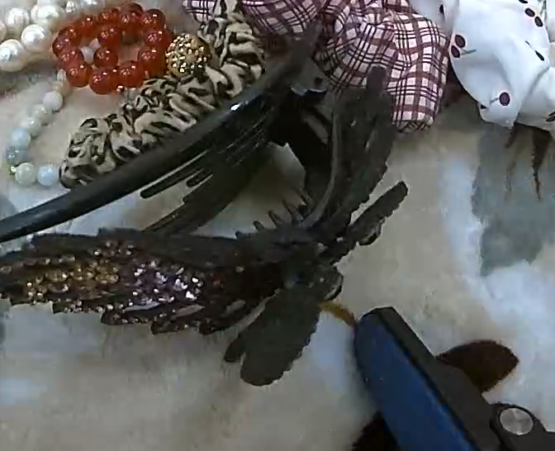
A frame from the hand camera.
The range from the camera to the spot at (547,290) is 12.8 cm.
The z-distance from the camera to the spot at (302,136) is 10.9 cm.
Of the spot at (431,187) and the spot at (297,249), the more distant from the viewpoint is the spot at (431,187).
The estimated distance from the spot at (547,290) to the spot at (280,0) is 10.6 cm.
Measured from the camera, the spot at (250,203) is 12.5 cm away.
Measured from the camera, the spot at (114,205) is 11.8 cm away.
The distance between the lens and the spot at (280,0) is 11.8 cm.
